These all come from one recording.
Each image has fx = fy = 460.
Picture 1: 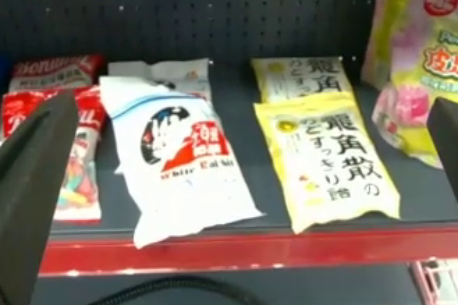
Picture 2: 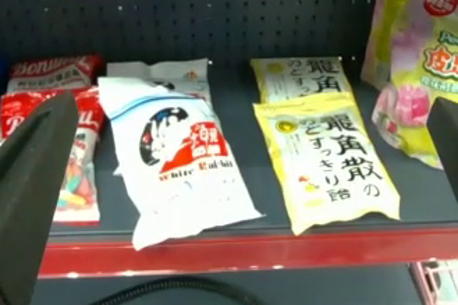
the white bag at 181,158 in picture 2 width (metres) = 0.118
